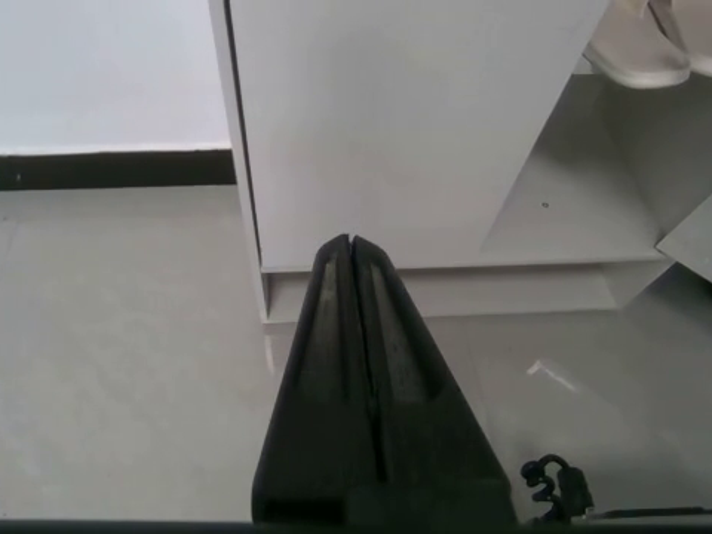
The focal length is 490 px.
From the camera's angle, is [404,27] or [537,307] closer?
[404,27]

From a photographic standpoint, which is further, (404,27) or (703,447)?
(703,447)

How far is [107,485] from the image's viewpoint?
1.336 feet

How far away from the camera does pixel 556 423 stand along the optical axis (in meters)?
0.488

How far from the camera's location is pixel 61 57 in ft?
1.477

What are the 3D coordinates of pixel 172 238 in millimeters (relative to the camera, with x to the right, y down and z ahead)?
(-217, -34, 555)

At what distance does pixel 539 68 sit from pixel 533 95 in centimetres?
1.8

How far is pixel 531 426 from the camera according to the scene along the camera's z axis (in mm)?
484

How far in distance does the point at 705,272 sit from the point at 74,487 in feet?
1.918

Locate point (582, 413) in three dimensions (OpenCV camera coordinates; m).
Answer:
(0.221, 0.144, 0.497)

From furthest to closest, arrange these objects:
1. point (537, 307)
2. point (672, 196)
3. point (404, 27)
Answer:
point (537, 307) > point (672, 196) > point (404, 27)

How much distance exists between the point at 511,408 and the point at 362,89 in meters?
0.350

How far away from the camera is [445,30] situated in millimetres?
264

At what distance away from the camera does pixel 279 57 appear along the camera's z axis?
0.860ft

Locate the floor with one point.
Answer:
[61,370]

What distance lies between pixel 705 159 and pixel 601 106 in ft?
0.527

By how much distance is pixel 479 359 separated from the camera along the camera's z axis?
516 millimetres

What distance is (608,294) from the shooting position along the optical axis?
1.825 feet
